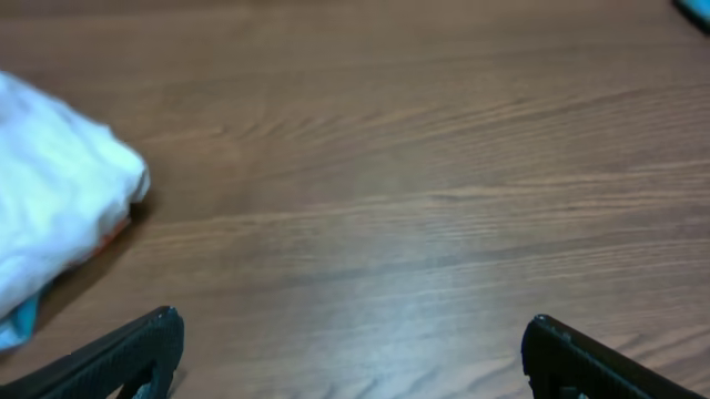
Q: Find: distance between gripper tips and the cloth at (74, 177).
A. 105.7 in
B. 23.4 in
C. 49.8 in
D. 11.0 in
A: D
